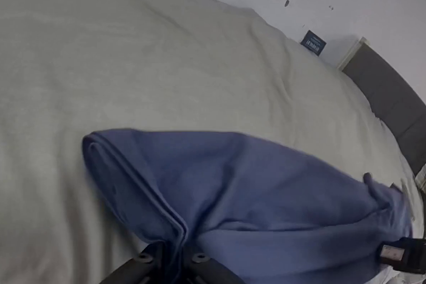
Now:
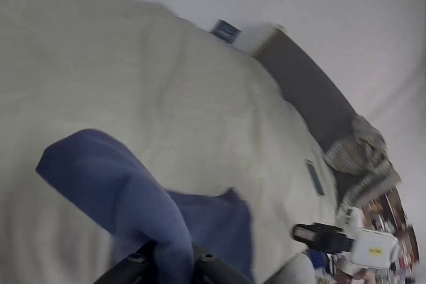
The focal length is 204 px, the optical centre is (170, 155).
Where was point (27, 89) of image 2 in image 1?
[159, 40]
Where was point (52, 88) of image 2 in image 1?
[187, 46]
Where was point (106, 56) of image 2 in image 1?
[228, 37]
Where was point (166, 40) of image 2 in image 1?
[271, 40]
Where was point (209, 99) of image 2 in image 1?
[323, 97]
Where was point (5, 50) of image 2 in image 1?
[126, 9]
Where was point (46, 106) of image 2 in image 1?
[184, 57]
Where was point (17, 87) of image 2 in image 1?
[147, 36]
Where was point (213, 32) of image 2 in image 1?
[303, 43]
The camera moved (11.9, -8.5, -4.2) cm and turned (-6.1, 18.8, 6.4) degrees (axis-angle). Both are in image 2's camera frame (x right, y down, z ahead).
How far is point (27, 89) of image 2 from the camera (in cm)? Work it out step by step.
In image 1: (159, 40)
Lens distortion: too large to triangulate
Estimated depth ~ 28.1 cm
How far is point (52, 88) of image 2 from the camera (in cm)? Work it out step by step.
In image 1: (187, 46)
Lens distortion: too large to triangulate
Estimated depth ~ 30.9 cm
